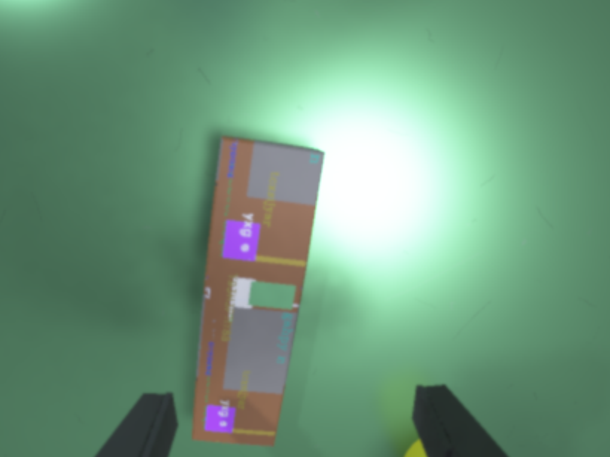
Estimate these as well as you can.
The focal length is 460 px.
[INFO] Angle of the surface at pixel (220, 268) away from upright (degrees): 90 degrees
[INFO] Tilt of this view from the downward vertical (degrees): 17 degrees
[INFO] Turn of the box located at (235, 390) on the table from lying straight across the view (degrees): 81 degrees
